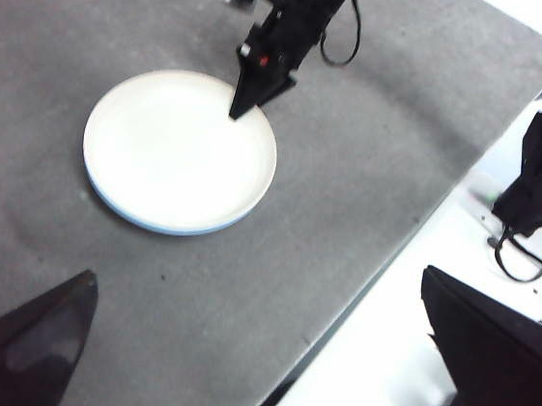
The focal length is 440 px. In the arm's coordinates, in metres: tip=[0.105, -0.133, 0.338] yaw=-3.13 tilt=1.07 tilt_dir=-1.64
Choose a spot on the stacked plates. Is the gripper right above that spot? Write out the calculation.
Stacked plates: pixel (176, 150)
Going straight down, the gripper lands: below the picture
Error right in the picture ≈ -0.066 m
Error up in the picture ≈ 0.302 m
Picture right, in the arm's axes = (cos(yaw), sin(yaw)) = (cos(-3.13), sin(-3.13)) = (-1.000, -0.012)
Picture up, in the arm's axes = (-sin(yaw), cos(yaw)) = (0.012, -1.000)
Move = error right × picture right + error up × picture up = -0.066 × (-1.000, -0.012) + 0.302 × (0.012, -1.000) = (0.070, -0.301) m
Target = tip + move = (0.105, -0.133) + (0.070, -0.301) = (0.175, -0.434) m
Length of the move = √(0.070² + (-0.301)²) = 0.309 m
Lined up (within 0.02 m)? 0.309 ≥ 0.02, so no
